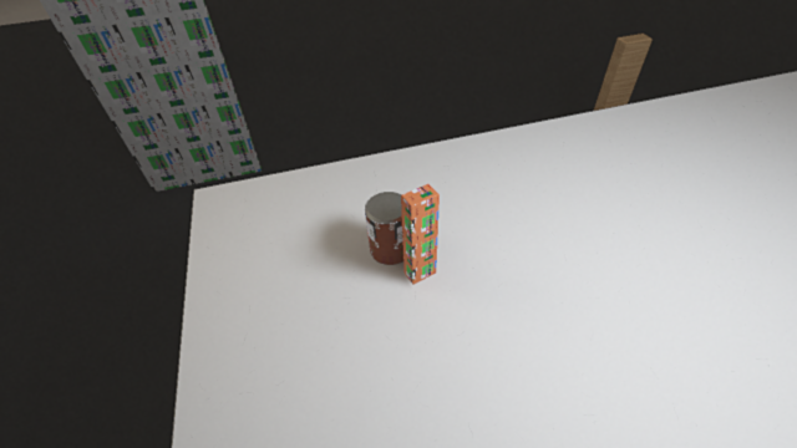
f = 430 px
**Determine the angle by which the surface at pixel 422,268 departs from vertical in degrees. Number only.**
0

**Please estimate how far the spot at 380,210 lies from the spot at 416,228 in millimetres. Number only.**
85

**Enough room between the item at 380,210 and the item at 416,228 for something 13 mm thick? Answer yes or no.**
Yes

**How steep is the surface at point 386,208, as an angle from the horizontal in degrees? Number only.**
0

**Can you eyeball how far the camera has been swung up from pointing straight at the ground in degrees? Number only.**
44

